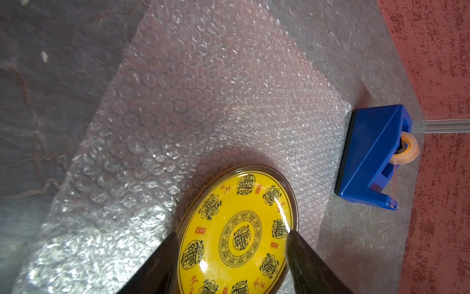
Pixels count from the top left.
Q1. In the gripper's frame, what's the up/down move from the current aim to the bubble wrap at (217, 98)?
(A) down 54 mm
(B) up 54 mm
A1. (B) up 54 mm

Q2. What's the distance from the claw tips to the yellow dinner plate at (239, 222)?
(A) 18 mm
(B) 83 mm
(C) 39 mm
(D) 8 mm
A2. (B) 83 mm

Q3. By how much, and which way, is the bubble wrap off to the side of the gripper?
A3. left 15 mm

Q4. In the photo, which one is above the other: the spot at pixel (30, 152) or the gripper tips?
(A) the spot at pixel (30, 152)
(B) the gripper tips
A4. (A) the spot at pixel (30, 152)

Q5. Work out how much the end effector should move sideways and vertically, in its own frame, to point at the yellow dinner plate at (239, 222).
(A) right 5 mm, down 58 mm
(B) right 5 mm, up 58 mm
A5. (A) right 5 mm, down 58 mm

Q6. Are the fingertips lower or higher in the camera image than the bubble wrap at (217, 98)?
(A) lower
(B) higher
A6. (A) lower

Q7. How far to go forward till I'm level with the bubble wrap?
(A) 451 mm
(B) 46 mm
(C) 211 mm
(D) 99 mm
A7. (D) 99 mm

